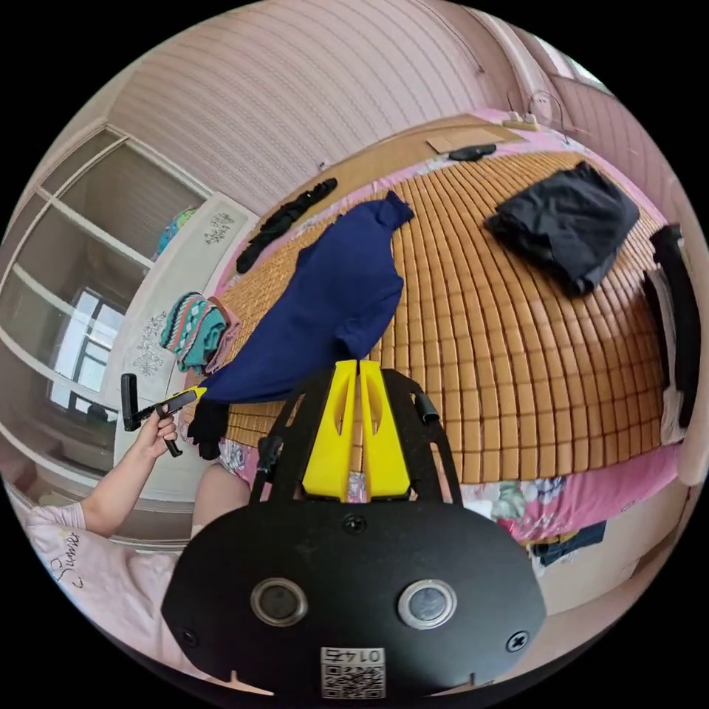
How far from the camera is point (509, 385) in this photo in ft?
0.718

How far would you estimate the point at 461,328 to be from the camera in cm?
28.0

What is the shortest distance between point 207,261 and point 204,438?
53.59 inches

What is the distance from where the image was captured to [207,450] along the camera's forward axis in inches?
20.07

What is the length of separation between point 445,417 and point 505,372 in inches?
3.91

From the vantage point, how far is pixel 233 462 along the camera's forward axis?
473 mm

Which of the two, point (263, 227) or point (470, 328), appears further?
point (263, 227)

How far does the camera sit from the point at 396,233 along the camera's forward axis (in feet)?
1.436

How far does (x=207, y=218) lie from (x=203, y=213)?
0.071 meters

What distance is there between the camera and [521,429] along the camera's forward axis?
0.193 meters

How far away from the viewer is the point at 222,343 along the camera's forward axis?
2.259ft

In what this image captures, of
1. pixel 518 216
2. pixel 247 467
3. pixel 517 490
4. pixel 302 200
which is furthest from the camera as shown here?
pixel 302 200

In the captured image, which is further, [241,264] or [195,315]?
[241,264]

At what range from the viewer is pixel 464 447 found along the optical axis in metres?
0.227

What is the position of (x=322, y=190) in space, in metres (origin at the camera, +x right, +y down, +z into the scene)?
(-0.173, -0.863, 0.829)

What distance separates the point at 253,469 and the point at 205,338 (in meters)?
0.478

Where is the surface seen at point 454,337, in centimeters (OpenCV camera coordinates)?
(14.4, -3.4, 28.2)

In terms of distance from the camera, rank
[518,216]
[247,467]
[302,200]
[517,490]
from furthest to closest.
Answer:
[302,200] > [247,467] > [518,216] > [517,490]

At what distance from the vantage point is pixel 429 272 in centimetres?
34.7

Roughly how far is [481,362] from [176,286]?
1665 mm

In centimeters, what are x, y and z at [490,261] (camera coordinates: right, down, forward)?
(23.2, -17.3, 28.7)

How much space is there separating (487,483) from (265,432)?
43.3 centimetres
